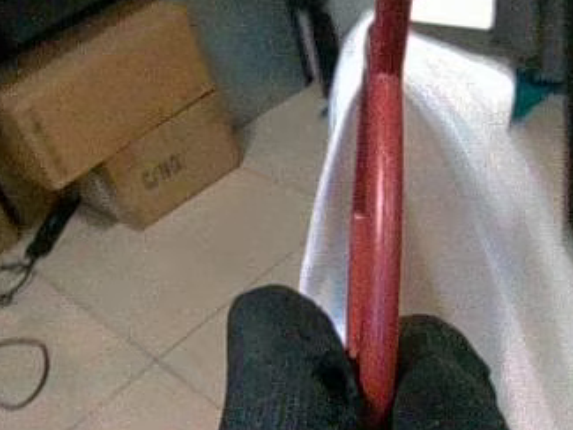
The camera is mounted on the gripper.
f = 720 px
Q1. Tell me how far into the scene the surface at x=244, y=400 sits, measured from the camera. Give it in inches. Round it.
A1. 3 inches.

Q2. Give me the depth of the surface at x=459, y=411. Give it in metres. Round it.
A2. 0.07 metres.

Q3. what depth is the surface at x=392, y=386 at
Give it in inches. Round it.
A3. 3 inches.

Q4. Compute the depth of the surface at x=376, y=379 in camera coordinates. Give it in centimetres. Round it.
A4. 7 centimetres.

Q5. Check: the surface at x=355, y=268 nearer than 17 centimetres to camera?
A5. Yes.

